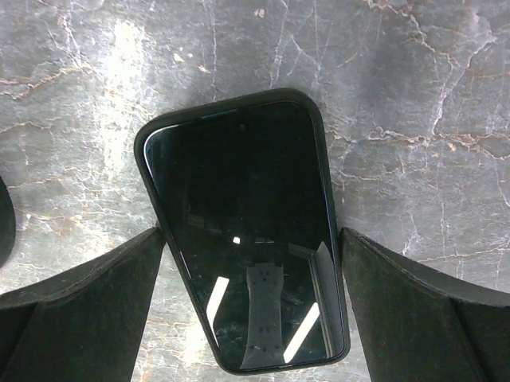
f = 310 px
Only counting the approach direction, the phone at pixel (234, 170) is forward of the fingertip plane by 0.011 meters.
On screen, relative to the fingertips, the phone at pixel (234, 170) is higher.
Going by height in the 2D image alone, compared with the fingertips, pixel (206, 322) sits lower.
